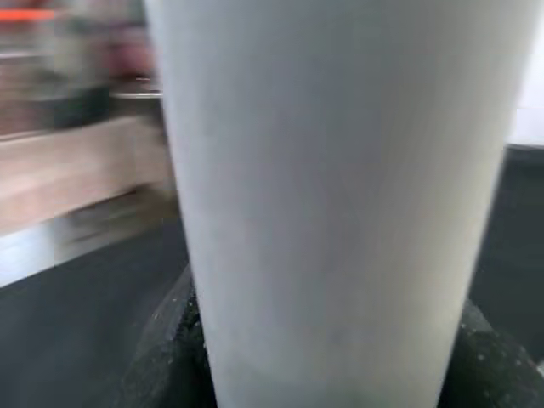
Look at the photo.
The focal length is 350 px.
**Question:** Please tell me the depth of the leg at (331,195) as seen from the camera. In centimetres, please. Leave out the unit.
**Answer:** 4.6

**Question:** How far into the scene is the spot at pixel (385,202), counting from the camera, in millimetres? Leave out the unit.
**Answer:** 47

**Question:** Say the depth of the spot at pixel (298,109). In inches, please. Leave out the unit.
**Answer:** 1.6

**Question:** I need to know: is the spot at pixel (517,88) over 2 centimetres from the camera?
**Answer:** Yes.

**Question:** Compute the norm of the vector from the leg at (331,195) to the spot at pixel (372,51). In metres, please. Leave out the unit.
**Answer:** 0.018

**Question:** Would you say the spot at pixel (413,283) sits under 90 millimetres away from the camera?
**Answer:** Yes.

